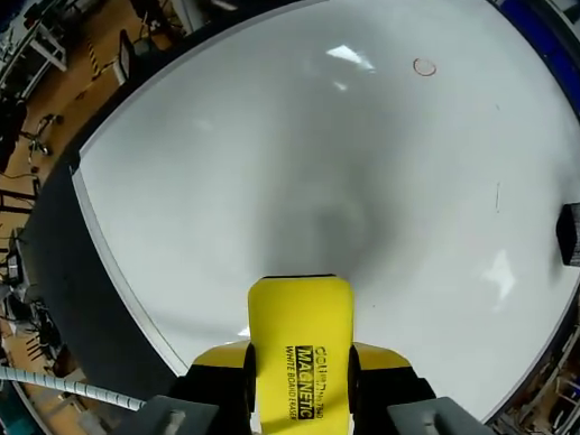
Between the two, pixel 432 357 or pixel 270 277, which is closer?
pixel 270 277

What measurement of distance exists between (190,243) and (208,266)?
2.3cm

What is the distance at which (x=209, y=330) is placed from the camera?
0.541 feet

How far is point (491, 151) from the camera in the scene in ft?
0.578

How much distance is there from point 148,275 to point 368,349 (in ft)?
0.579

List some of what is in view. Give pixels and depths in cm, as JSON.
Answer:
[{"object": "flat yellow black-lettered eraser", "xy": [298, 327], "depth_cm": 9.1}]

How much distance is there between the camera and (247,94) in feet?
0.608

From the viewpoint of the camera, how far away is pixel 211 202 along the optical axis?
176mm

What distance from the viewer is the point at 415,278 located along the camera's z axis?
0.166 meters

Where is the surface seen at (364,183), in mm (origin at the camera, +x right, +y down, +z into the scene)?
(56, -27, 174)

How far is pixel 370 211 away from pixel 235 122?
13.0cm

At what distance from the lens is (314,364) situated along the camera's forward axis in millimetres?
85

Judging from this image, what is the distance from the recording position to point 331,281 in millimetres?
95

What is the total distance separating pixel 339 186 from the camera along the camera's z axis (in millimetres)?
175

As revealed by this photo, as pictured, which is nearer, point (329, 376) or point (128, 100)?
point (329, 376)

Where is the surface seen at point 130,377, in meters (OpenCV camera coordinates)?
(-0.169, 0.157, 0.160)

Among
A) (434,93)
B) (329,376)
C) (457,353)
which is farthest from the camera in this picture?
(434,93)

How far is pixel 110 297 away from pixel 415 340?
0.926 feet
